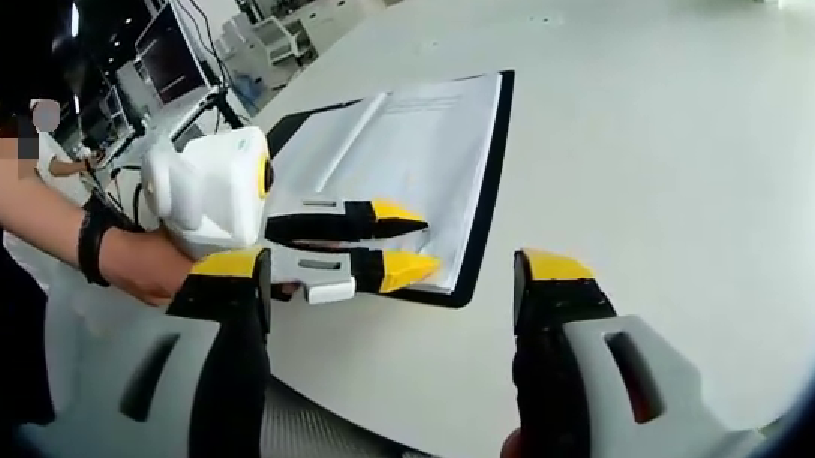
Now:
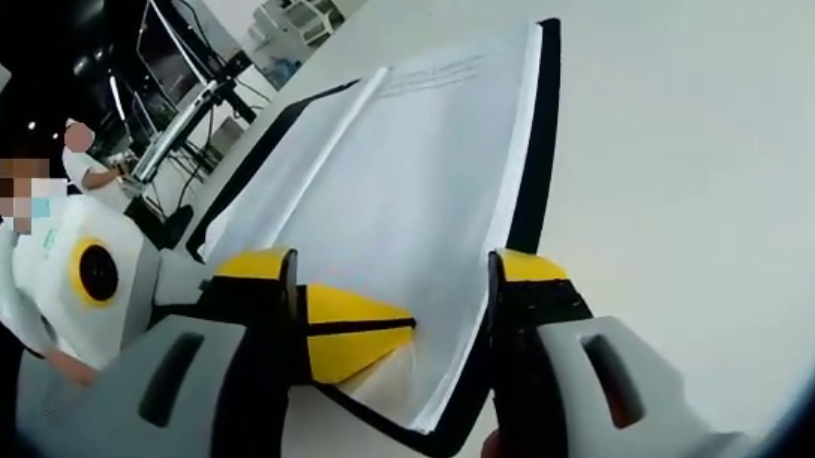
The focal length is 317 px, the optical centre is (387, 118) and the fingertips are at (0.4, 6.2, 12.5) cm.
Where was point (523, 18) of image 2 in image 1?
[489, 67]
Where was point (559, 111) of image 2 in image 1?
[507, 143]
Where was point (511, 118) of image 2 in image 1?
[478, 145]
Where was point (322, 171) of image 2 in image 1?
[341, 164]
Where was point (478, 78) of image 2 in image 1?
[459, 109]
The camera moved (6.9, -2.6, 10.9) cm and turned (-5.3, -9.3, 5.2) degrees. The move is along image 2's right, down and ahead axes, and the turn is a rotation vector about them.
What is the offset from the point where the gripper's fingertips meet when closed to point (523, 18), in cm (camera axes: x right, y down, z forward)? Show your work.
In image 1: (489, 67)
Lens distortion: too large to triangulate
Depth by eye ≈ 28.7 cm
Right of the camera ≈ 13.7 cm
Down from the camera ≈ -10.1 cm
From the fingertips = (right, down, depth) - fingertips = (13.7, -10.1, 28.7) - (0.4, 6.2, 12.5) = (13.3, -16.3, 16.2) cm
Between the fingers? no
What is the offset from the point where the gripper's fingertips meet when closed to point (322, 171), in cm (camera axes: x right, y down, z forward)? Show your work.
In image 1: (341, 164)
Lens distortion: small
Without the rotation = (341, 164) rotated by (5.3, 9.3, -5.2) degrees = (396, 136)
Shift in x = 396 - 322 = 74 px
Pixels from centre = 396 - 387 = 9 px
Depth = (focal length · move right - pixels from centre · move ahead) / shift = (317 · 6.9 - 9 · 10.9) / 74 = (2187.3 - 98.1) / 74 = 2089.2 / 74 = 28.2 cm
Right of the camera = (x - centre x) · depth / focal length = (322 - 387) · 28.2 / 317 = -5.8 cm
Down from the camera = (y - centre y) · depth / focal length = (171 - 118) · 28.2 / 317 = 4.7 cm
From the fingertips = (right, down, depth) - fingertips = (-5.8, 4.7, 28.2) - (0.4, 6.2, 12.5) = (-6.2, -1.5, 15.7) cm
Between the fingers? no
